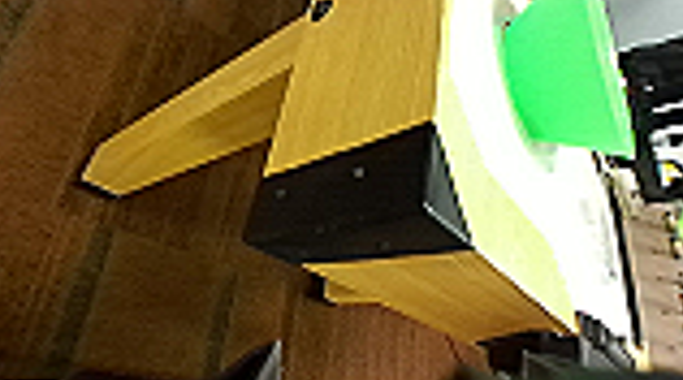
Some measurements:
For the surface at (322, 304) versus the surface at (235, 110), closer to the camera is the surface at (235, 110).
The surface at (603, 144) lies at roughly 365 mm from the camera.
The estimated depth of the surface at (62, 118) from the camera is 786 mm.
The distance between the lens and the surface at (456, 101) is 233 mm.
The surface at (270, 15) is at a depth of 1301 mm.
Looking through the camera, the surface at (131, 183) is about 708 mm away.
